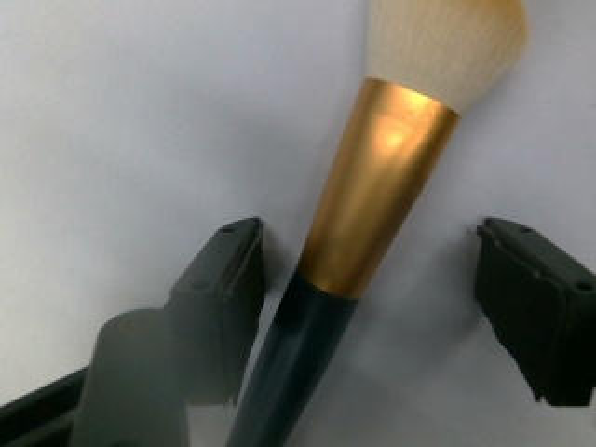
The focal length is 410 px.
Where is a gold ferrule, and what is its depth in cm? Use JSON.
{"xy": [403, 123], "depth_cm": 7.3}
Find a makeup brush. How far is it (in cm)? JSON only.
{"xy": [446, 43], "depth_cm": 6.8}
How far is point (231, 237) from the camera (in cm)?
8.2
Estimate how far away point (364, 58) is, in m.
0.10
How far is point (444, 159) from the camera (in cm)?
10.2
